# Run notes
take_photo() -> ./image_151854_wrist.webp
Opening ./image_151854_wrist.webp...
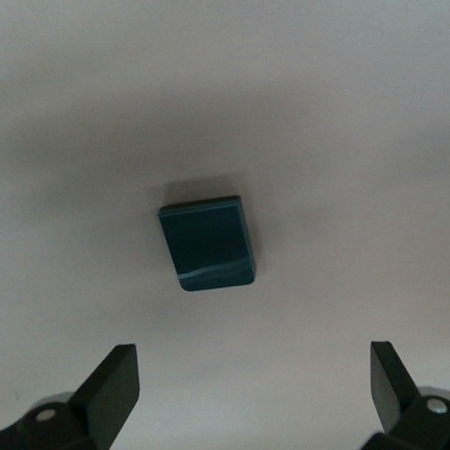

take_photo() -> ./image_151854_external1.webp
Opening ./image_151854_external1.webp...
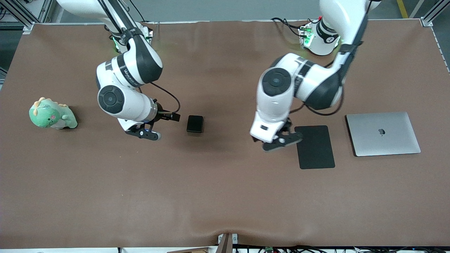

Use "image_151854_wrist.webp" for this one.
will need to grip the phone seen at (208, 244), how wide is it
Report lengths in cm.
7.2
